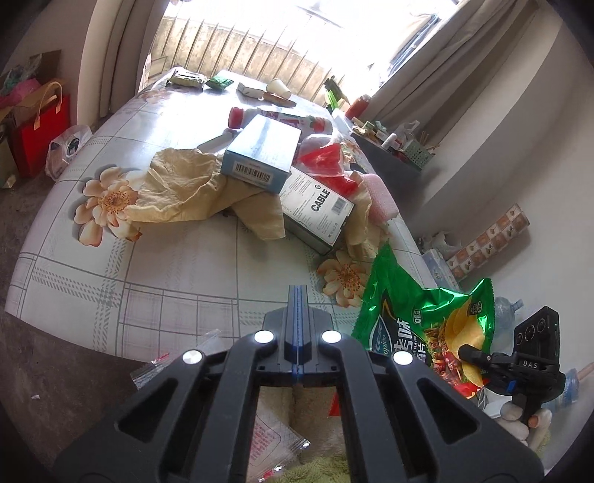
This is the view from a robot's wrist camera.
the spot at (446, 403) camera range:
4.3 cm.
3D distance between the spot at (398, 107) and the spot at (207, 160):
139.6 cm.
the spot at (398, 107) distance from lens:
117.7 cm.
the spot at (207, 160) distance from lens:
23.9 cm.
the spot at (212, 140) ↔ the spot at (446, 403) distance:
37.9 cm.
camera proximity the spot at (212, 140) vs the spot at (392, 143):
The spot at (212, 140).
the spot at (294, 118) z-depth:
37.3 cm.
